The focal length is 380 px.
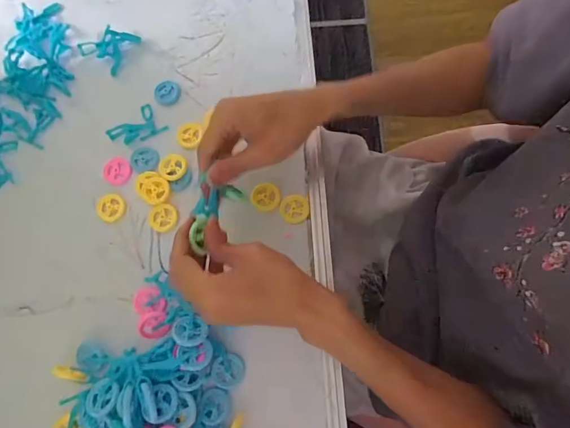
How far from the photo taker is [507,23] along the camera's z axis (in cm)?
35.6

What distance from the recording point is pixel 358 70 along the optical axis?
1.069m

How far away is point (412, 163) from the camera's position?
0.536 m

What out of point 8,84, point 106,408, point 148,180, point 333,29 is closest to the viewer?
point 106,408

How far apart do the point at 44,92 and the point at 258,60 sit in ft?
0.833

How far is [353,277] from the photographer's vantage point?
1.673ft

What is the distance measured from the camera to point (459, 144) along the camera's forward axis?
1.715 feet

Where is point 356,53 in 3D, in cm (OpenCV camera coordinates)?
(19.7, -44.2, 106.3)

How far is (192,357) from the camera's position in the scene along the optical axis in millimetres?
322

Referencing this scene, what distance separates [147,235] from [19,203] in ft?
0.499

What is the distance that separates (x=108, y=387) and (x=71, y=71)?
1.177ft

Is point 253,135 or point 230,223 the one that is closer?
point 253,135

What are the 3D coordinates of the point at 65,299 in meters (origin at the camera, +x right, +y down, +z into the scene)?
(-0.219, 0.085, 0.384)

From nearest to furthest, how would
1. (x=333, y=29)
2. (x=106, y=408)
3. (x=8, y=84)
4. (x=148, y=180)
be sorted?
(x=106, y=408) → (x=148, y=180) → (x=8, y=84) → (x=333, y=29)

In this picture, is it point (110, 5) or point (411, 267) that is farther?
point (110, 5)

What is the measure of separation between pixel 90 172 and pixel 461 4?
121.2 cm

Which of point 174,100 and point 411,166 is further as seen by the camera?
point 411,166

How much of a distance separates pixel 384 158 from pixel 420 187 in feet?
0.232

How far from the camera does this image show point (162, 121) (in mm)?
432

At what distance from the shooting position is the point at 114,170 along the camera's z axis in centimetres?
42.1

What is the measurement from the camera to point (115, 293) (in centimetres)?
38.1

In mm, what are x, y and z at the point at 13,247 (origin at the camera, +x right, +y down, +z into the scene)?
(-286, 35, 405)

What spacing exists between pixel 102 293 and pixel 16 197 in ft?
0.499
